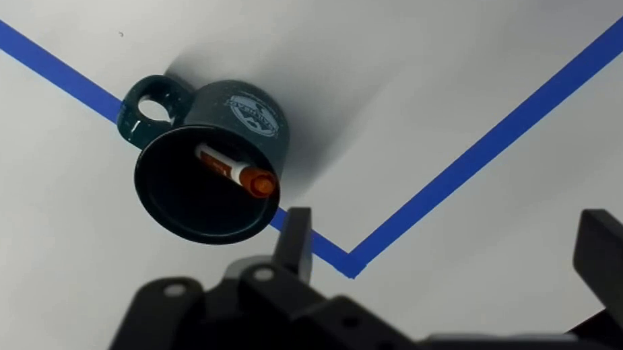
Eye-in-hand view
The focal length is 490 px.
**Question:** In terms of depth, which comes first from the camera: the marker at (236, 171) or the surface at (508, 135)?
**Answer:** The marker at (236, 171).

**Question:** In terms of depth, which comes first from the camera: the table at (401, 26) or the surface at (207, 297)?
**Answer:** The surface at (207, 297).

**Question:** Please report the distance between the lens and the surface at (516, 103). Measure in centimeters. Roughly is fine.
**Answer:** Approximately 40cm.

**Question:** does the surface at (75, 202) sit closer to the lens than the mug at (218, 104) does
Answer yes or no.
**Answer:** no

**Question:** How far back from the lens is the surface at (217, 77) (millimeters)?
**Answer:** Looks like 415mm.

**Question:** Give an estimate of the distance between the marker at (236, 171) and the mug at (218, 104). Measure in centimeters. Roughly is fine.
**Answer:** Roughly 6cm in a straight line.

